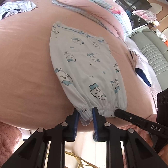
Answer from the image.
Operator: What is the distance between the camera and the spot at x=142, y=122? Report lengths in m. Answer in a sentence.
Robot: From the lens, the spot at x=142, y=122 is about 0.099 metres away.
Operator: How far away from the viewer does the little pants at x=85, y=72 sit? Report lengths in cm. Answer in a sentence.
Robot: The distance from the camera to the little pants at x=85, y=72 is 17.6 centimetres.
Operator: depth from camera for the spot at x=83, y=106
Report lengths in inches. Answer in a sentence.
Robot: The spot at x=83, y=106 appears at a camera distance of 4.8 inches.
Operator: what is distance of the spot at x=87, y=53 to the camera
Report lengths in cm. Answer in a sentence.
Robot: Measured from the camera, the spot at x=87, y=53 is 22.7 centimetres away.
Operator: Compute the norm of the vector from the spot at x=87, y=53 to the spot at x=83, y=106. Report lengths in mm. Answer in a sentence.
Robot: The actual distance between the spot at x=87, y=53 and the spot at x=83, y=106 is close to 165 millimetres.
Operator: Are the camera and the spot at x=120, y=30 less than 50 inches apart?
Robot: Yes
